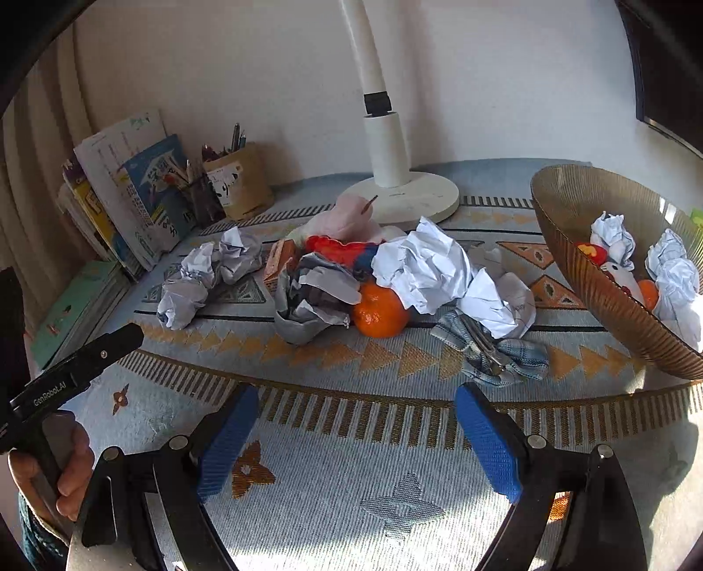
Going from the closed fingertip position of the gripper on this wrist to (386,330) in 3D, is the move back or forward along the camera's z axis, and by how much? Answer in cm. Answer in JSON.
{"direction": "forward", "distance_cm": 5.3}

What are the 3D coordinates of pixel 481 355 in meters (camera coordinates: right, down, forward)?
(0.079, 0.029, 0.156)

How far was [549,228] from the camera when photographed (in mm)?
140

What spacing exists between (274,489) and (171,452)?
0.329 ft

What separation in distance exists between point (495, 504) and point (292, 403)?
0.145 m

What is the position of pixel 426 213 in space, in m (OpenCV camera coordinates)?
(0.078, -0.105, 0.275)

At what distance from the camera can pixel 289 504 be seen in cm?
12.8

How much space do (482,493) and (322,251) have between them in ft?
0.704

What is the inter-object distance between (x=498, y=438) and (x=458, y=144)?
0.417 meters

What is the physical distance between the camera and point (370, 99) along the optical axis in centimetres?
26.2

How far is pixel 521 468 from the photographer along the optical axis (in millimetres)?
58

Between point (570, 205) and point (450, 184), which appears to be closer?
point (570, 205)

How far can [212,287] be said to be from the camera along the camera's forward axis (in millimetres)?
273

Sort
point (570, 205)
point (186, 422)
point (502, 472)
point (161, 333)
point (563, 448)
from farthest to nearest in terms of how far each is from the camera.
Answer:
point (161, 333) → point (570, 205) → point (186, 422) → point (563, 448) → point (502, 472)

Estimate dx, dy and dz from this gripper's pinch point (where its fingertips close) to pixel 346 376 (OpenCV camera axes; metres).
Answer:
(-0.006, 0.010, 0.054)

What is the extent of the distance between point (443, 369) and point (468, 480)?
7.5 cm

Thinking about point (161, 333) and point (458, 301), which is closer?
point (458, 301)

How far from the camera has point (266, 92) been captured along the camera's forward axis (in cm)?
33.3

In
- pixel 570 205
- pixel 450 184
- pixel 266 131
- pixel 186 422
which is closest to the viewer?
pixel 186 422

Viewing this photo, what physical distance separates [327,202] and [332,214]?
0.176m

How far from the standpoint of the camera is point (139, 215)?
14.38 inches

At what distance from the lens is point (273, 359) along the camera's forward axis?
0.207 meters

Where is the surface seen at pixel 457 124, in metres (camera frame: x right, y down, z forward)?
(0.155, -0.280, 0.319)

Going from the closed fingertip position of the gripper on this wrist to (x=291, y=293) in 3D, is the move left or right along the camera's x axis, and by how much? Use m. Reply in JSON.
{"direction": "left", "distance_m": 0.043}

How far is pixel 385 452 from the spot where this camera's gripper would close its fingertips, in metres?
0.050

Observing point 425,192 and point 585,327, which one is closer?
point 585,327

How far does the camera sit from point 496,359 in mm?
148
